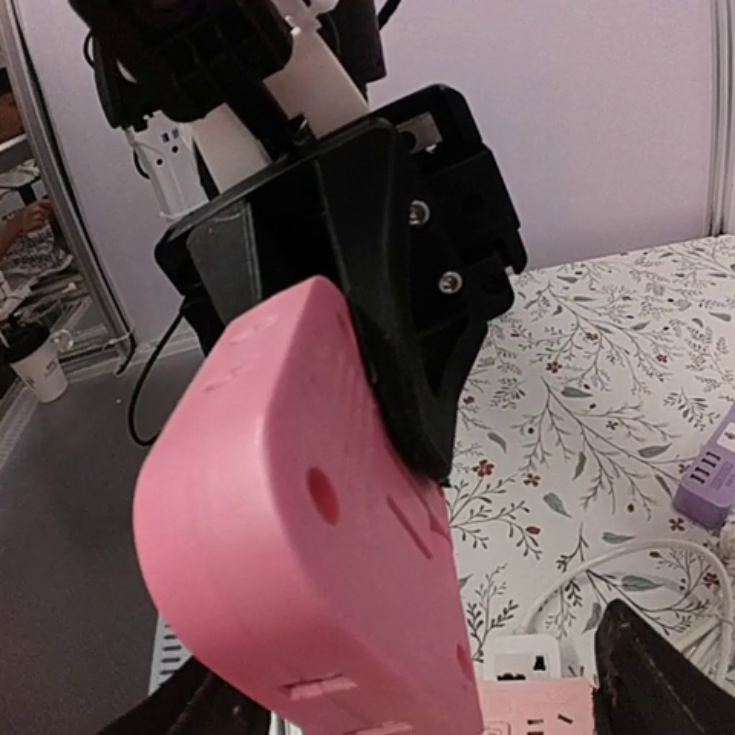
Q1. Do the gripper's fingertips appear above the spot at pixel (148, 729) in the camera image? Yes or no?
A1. Yes

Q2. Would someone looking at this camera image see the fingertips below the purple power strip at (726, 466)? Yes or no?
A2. Yes

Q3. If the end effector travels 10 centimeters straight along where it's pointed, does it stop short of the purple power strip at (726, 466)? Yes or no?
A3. Yes

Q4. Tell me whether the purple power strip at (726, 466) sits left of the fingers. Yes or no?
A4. No

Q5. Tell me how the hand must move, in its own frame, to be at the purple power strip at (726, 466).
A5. Right by 24.9 centimeters; down by 14.7 centimeters; forward by 24.3 centimeters

